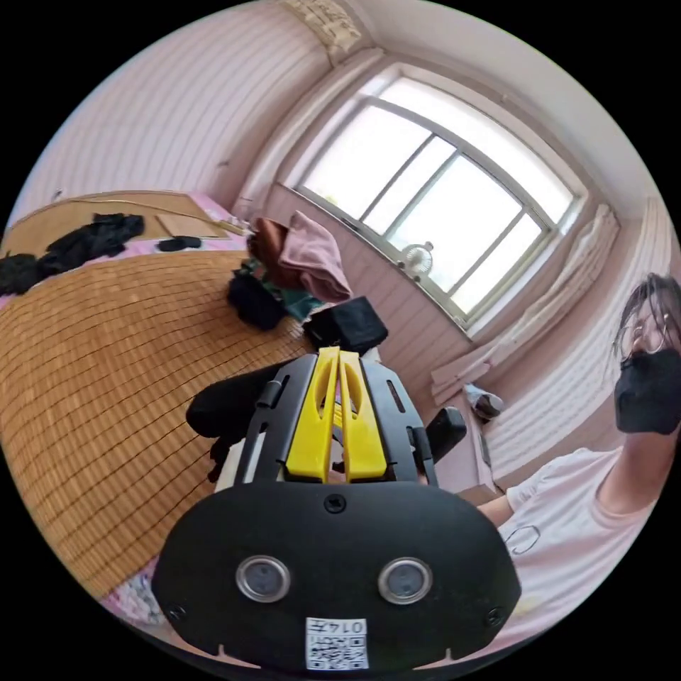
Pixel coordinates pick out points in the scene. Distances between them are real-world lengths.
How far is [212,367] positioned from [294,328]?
42.2 centimetres

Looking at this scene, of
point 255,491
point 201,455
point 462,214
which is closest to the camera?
point 255,491

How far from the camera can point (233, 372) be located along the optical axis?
0.530m

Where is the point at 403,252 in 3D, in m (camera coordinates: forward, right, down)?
(1.610, 0.541, -0.836)

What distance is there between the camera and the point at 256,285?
0.698m

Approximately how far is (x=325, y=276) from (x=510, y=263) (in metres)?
1.900

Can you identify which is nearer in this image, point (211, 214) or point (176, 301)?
point (176, 301)

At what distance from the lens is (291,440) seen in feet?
0.222

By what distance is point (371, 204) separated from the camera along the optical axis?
163.6 cm

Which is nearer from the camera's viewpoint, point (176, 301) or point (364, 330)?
point (176, 301)

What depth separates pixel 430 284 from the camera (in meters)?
1.689

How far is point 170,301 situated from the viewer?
0.519m

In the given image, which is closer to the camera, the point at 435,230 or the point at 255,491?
the point at 255,491

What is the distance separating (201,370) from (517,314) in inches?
86.11

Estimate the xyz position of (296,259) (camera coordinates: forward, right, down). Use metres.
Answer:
(0.590, -0.147, -0.279)

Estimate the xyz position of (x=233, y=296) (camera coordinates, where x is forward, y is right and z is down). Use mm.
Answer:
(689, -426, -194)

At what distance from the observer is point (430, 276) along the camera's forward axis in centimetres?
170.5

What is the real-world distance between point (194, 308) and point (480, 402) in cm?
162.5

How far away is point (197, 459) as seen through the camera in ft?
1.047

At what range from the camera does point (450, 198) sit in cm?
136.8

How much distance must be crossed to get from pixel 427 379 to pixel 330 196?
2156mm

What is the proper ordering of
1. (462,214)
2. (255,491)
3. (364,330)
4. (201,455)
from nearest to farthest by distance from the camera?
(255,491) → (201,455) → (364,330) → (462,214)

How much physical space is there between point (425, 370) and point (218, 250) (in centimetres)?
196.4
